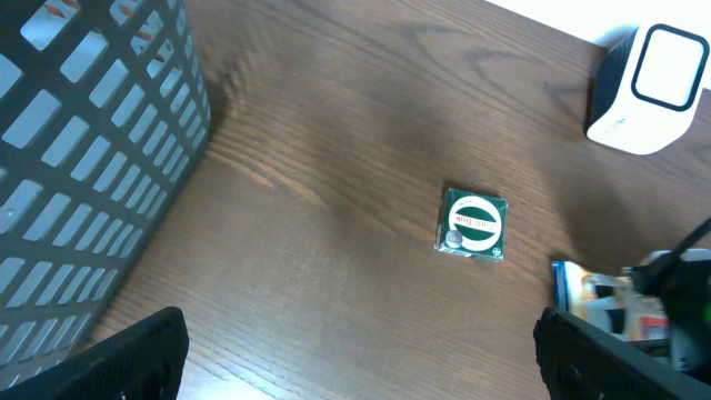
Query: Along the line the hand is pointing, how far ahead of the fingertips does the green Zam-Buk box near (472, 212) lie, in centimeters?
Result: 25.4
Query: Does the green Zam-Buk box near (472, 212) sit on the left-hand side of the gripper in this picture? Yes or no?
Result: no
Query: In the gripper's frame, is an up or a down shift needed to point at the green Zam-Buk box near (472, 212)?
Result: down
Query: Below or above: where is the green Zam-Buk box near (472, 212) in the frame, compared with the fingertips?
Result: above
